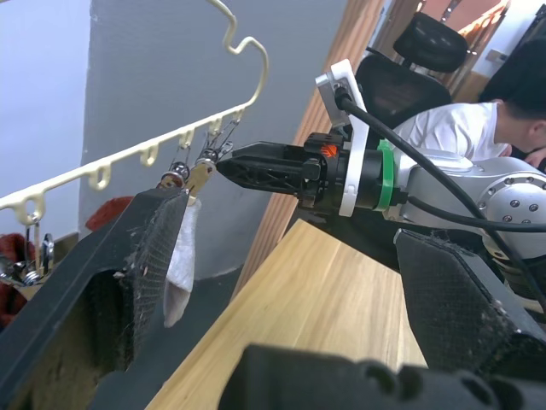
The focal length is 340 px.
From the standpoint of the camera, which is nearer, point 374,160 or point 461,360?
point 461,360

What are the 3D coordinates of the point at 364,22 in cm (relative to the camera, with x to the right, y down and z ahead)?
(12.0, -22.8, 40.7)

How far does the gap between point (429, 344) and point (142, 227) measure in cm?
7.7

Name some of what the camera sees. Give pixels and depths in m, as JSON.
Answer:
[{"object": "person", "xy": [478, 120], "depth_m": 0.931}]

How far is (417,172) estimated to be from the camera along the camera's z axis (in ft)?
0.81

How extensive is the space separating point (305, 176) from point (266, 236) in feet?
1.30

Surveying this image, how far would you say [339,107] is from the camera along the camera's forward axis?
235 mm

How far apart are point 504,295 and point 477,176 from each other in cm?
19.8

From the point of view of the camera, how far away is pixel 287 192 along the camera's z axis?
0.26m

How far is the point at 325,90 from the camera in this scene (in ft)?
0.79

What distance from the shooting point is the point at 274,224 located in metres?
0.60

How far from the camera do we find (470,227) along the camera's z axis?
0.24 metres

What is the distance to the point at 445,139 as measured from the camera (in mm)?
942

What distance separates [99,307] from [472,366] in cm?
7.5

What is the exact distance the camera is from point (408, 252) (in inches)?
3.99

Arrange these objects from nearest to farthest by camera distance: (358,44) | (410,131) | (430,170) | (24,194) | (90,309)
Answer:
(90,309)
(24,194)
(430,170)
(358,44)
(410,131)

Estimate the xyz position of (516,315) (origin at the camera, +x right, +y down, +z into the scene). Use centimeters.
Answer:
(4.6, 2.0, 6.1)

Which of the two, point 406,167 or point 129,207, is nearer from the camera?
point 129,207
